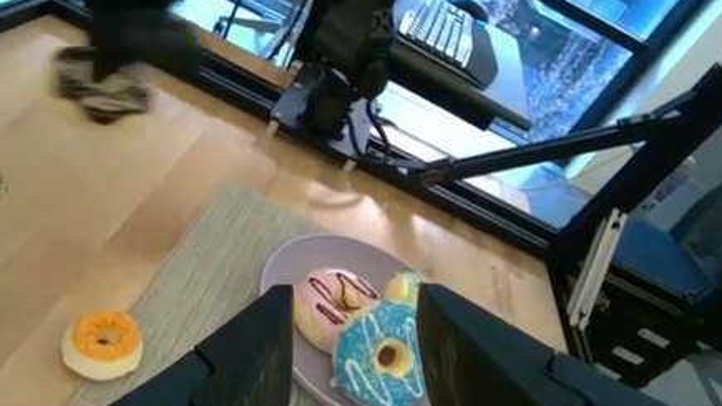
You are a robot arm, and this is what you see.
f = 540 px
Prompt: For my depth test, please say which of the spot at pixel (347, 22) and the spot at pixel (78, 118) is the farther object.
Response: The spot at pixel (347, 22).

Prompt: What distance separates the spot at pixel (573, 363) from the camera (metres)?
Response: ~0.074 m.

Prompt: Which is closest to the camera between the spot at pixel (244, 214) and the spot at pixel (656, 90)?
Response: The spot at pixel (244, 214).

Prompt: How much is the distance from the spot at pixel (573, 363) to the spot at pixel (78, 118) (metres)?
Response: ~0.567 m.

